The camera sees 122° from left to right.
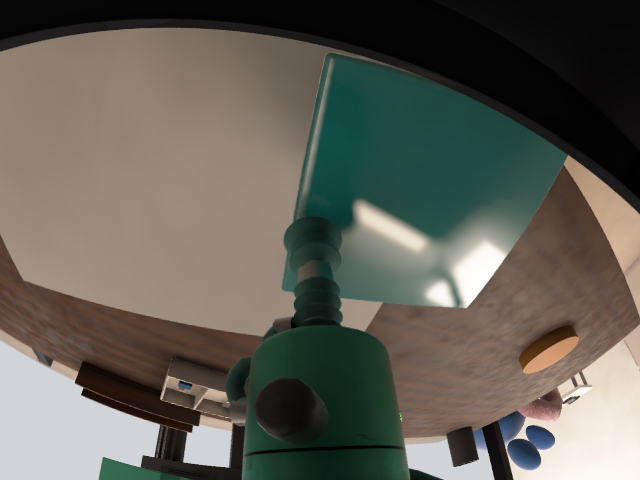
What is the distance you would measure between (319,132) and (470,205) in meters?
0.069

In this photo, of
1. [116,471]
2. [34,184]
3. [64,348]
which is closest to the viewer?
[34,184]

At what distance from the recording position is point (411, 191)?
11.0cm

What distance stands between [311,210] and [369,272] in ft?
0.144

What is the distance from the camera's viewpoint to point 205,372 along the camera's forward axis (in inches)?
14.43

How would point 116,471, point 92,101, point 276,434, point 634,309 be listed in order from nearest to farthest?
point 276,434 < point 92,101 < point 634,309 < point 116,471

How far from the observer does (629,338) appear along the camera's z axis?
53.83 inches

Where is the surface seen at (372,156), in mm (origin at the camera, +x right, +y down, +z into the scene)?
(18, -29, 101)

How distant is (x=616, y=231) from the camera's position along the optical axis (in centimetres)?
129.3

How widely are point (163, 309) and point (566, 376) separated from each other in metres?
0.983

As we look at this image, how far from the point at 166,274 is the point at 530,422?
15.244 ft

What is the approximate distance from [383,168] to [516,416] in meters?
1.653

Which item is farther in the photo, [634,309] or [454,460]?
[454,460]

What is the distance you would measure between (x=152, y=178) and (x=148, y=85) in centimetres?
6.3

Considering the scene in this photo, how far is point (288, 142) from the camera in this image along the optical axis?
168 mm

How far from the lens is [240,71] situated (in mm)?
140

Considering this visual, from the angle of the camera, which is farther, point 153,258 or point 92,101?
point 153,258

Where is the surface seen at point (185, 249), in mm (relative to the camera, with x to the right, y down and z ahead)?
(-104, 7, 218)

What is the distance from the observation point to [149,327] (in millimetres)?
313

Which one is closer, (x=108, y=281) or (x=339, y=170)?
(x=339, y=170)

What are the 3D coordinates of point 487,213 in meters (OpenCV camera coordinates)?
(0.073, -0.012, 0.117)

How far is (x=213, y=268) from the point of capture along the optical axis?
23.2 cm

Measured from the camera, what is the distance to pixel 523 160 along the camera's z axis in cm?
9.9
